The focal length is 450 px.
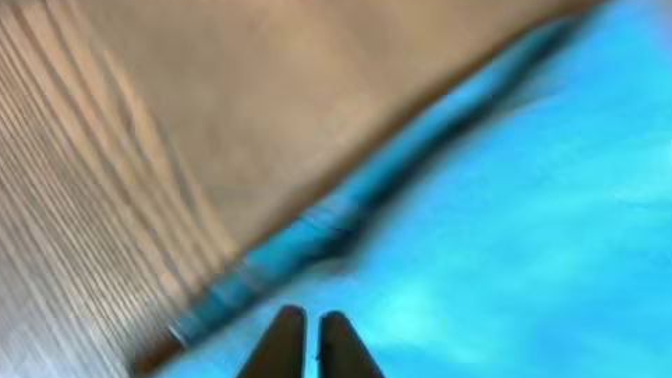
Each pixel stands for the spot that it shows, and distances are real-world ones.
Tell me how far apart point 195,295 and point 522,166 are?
0.160 m

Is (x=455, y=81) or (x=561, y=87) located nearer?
(x=561, y=87)

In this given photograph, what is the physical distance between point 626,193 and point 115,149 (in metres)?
0.243

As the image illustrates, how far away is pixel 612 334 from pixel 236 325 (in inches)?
6.70

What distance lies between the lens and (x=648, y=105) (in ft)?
0.718

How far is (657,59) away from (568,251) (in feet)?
0.346

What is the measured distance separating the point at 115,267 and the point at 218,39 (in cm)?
12.0

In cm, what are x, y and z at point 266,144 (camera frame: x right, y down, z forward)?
(-3.4, -2.2, 22.2)

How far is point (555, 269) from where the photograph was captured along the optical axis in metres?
0.210

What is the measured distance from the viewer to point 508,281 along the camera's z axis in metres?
0.206

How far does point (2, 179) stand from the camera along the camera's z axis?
7.87 inches

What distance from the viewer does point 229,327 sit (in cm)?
19.9

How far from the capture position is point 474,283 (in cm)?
20.3

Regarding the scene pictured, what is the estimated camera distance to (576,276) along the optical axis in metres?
0.211

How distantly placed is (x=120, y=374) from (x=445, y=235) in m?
0.159

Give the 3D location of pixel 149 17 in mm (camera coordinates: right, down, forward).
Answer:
(-92, -84, 215)

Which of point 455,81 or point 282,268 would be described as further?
point 455,81

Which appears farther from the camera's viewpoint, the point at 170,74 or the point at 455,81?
the point at 455,81

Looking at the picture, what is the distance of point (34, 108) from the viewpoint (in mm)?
204

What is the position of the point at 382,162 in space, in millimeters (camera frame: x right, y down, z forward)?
(22, -13, 217)

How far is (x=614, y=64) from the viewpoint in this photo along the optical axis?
21.3 cm
